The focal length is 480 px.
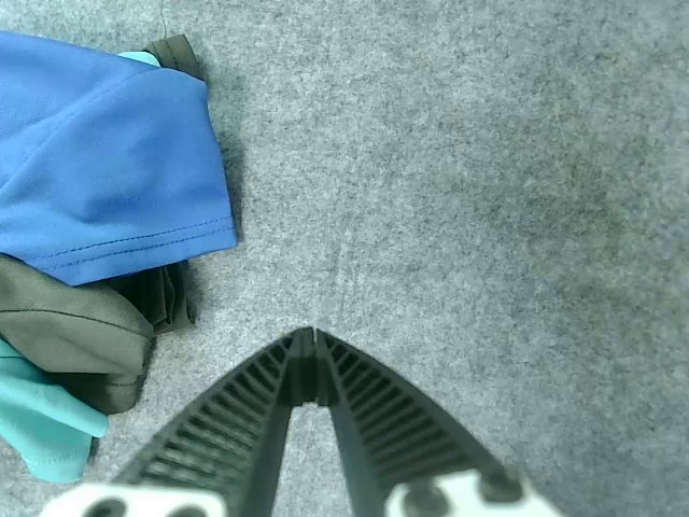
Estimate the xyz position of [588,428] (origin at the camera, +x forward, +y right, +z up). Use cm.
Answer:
(25.9, 13.0, -8.9)

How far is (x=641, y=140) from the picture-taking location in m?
0.255

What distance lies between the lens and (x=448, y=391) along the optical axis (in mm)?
263

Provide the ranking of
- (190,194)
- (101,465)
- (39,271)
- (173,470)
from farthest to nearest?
(101,465) → (190,194) → (39,271) → (173,470)

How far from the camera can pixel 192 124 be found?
236 mm

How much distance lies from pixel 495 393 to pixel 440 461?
0.198 m

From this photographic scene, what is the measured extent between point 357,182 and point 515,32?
0.114 m

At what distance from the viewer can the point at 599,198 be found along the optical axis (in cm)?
25.7

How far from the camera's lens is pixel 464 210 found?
0.860 ft

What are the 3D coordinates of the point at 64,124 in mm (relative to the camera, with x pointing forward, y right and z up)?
(222, -127, 61)

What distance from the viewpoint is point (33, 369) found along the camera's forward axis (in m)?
0.233

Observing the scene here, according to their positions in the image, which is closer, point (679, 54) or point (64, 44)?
point (64, 44)

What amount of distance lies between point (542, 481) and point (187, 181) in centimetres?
24.4

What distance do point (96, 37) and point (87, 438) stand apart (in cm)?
22.6

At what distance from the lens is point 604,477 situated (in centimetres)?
25.9

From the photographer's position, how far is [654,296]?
0.256 m

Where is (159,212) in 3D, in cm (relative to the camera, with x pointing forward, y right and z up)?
(24.6, -9.2, 2.3)

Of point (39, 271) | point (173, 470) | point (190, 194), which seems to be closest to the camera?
point (173, 470)

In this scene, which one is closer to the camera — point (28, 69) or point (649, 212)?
point (28, 69)

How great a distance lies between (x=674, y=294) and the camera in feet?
0.836

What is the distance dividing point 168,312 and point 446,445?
0.209 m

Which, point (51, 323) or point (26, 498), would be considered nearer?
point (51, 323)

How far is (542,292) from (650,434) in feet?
0.307
